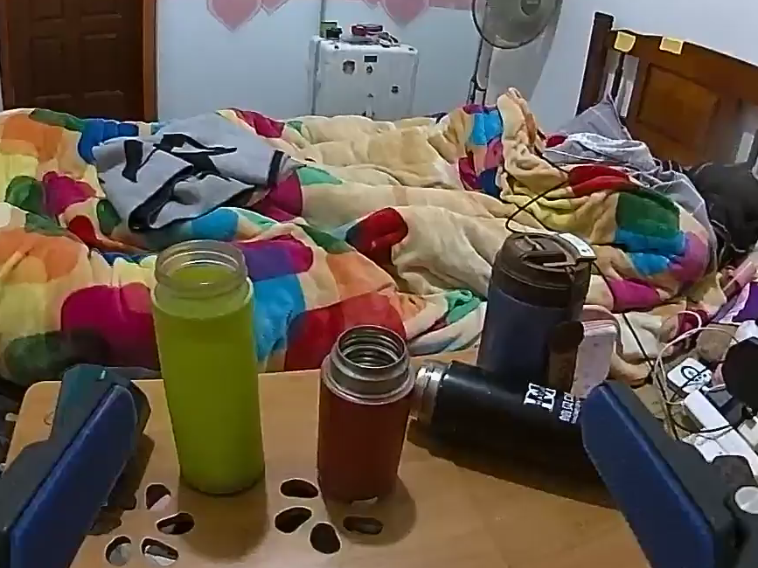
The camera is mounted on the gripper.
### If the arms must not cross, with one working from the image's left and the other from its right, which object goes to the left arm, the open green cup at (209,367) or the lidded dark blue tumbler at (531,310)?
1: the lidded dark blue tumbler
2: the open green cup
2: the open green cup

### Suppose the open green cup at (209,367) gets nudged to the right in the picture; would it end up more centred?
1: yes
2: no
1: yes

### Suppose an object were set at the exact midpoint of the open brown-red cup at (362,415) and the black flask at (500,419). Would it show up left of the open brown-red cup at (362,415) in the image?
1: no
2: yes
1: no

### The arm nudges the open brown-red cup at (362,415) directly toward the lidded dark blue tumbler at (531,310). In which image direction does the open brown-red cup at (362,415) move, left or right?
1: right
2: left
1: right

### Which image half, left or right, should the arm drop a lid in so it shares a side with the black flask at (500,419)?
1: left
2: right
2: right

